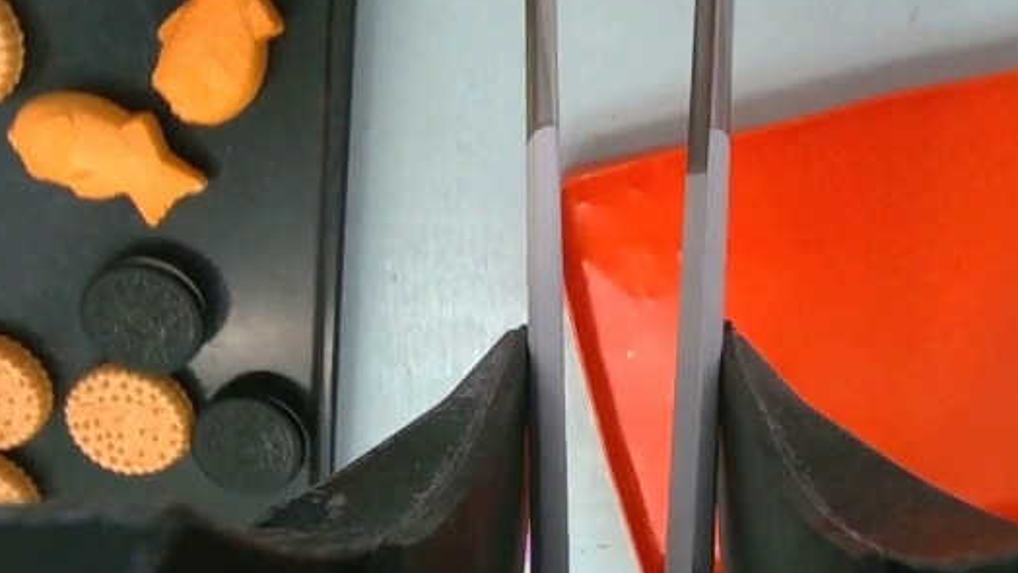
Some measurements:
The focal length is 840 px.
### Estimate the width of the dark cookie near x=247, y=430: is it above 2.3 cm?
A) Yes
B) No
A) Yes

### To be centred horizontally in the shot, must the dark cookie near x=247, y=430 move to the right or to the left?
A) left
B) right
B) right

